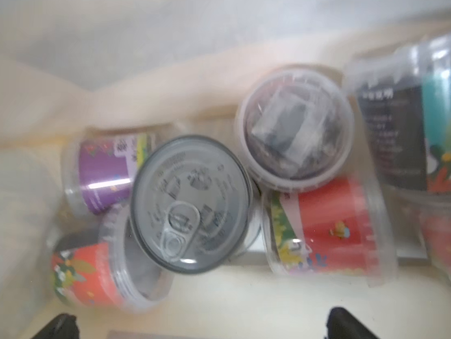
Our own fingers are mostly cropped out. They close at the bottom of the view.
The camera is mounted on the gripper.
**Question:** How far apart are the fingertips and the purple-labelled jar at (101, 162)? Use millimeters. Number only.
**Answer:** 149

